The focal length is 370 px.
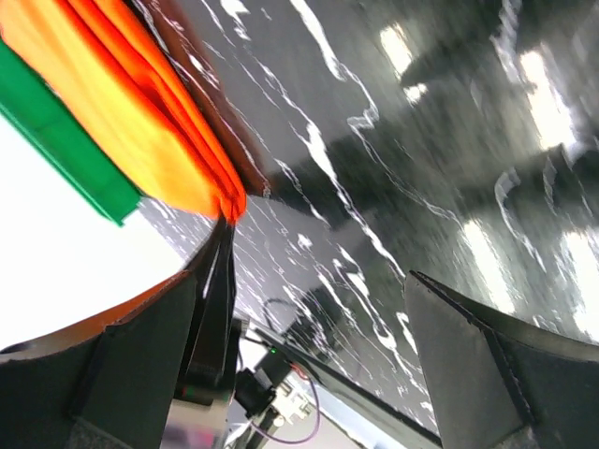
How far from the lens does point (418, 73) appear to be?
0.356 ft

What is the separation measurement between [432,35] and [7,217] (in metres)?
0.868

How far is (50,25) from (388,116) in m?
0.212

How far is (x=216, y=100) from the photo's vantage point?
206 millimetres

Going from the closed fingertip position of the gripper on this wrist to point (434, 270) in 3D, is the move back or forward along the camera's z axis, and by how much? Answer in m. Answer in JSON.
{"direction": "forward", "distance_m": 0.026}

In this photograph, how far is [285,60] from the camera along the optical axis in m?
0.144

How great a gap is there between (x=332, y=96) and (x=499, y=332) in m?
0.100

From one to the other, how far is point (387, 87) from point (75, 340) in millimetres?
112

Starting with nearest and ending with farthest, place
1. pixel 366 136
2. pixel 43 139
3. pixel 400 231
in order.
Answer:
pixel 366 136 < pixel 400 231 < pixel 43 139

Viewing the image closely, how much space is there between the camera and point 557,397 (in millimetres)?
60

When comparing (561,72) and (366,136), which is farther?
(366,136)

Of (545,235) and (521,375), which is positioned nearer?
(521,375)

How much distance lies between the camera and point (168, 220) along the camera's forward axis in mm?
614

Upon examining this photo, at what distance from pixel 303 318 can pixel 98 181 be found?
405 millimetres

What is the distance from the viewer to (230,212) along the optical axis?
0.259 m

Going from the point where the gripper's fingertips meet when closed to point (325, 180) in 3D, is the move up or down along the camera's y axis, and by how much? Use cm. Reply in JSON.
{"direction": "up", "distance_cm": 4.4}

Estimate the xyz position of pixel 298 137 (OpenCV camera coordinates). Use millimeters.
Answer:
(-2, -44, 176)

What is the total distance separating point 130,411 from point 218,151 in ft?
0.557

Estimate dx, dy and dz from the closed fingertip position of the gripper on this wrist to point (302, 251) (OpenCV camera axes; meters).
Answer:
(0.001, -0.002, 0.130)

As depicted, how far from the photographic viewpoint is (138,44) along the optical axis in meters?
0.196

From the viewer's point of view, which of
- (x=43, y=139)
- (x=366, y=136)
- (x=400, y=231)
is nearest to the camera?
(x=366, y=136)

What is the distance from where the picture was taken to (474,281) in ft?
0.524

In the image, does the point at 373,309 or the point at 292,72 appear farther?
the point at 373,309

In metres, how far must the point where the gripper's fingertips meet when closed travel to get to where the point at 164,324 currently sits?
0.056

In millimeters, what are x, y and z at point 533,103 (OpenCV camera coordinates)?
(58, -32, 92)

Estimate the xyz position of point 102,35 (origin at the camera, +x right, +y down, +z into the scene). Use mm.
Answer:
(-106, -103, 192)

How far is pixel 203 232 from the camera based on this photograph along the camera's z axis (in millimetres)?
486
